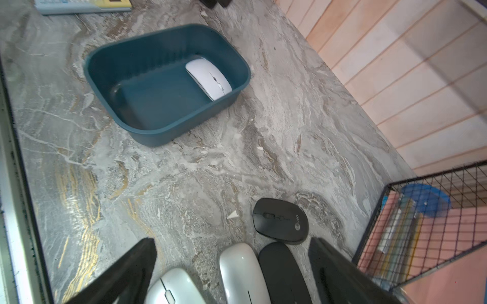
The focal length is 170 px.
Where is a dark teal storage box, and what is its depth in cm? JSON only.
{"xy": [148, 92], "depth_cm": 31.6}
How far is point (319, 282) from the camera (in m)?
0.088
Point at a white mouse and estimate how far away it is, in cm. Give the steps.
Pixel: (244, 283)
Edge pixels: (222, 281), (261, 271)
Size in the image = √((261 − 222)² + (281 − 271)²) = 40 px
True size ≈ 5.4 cm
Depth = focal length × true size ÷ size in the image = 170 × 5.4 ÷ 40 = 23.0 cm
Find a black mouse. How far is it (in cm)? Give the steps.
Pixel: (279, 217)
Edge pixels: (253, 210), (308, 230)
Size in the image = √((308 − 253)² + (230 − 210)²) = 59 px
True size ≈ 9.1 cm
Depth = focal length × true size ÷ size in the image = 170 × 9.1 ÷ 59 = 26.2 cm
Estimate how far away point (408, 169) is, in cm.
43.9
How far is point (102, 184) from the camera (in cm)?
24.1
